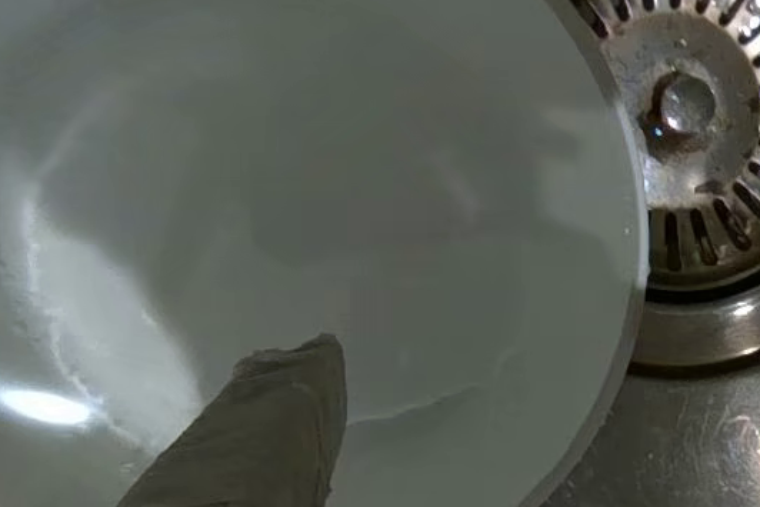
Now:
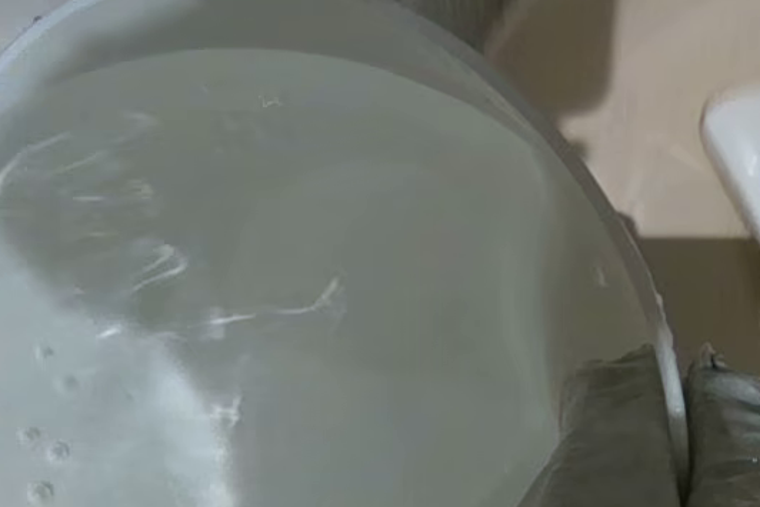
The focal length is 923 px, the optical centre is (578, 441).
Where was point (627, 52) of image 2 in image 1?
out of view
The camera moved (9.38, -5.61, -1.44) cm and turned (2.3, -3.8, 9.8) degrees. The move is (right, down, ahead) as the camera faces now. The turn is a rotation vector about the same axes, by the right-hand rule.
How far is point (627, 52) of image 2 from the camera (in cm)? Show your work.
Same point in image 1: out of view, so can't triangulate
Depth by eye ~ 21.1 cm
